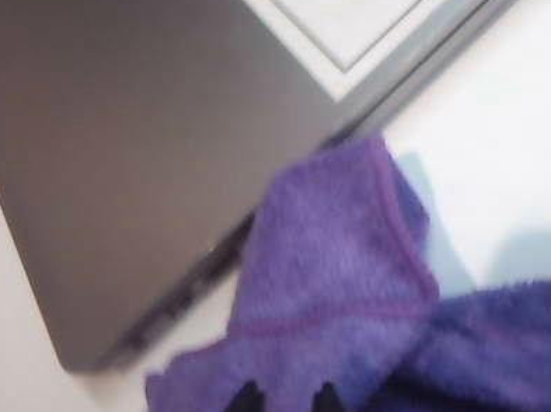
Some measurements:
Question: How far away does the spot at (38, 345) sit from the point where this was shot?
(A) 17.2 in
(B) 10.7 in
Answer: (B) 10.7 in

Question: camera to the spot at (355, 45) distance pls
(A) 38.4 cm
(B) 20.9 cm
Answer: (B) 20.9 cm

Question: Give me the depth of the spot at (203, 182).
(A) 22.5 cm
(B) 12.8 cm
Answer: (A) 22.5 cm

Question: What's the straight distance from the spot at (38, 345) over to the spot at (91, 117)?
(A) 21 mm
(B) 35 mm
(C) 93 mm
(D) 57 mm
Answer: (C) 93 mm

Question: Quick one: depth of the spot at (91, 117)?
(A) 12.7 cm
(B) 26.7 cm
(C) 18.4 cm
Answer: (B) 26.7 cm

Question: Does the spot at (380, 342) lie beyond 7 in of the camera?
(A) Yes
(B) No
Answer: (B) No

